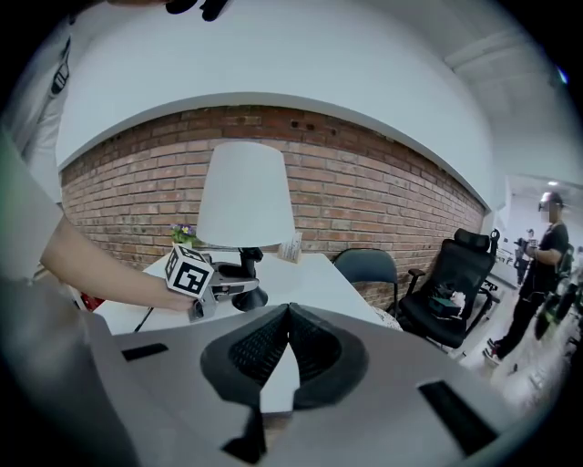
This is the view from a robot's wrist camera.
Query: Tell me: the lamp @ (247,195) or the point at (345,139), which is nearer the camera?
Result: the lamp @ (247,195)
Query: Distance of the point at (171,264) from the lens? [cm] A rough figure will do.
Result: around 19 centimeters
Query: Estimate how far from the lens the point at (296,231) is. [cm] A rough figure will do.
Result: around 68 centimeters
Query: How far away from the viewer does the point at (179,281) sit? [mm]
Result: around 190 millimeters
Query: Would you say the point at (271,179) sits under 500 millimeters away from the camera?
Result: yes
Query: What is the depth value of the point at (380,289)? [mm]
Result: around 895 millimeters
